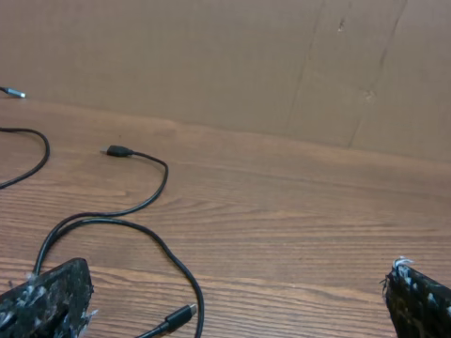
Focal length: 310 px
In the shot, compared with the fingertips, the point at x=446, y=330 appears lower.
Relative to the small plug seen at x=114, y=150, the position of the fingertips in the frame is lower.
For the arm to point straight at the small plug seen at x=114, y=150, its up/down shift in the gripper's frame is 10.3 cm down.
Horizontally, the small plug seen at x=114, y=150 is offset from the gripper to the left.
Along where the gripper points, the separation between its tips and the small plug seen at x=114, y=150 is 34.9 cm.
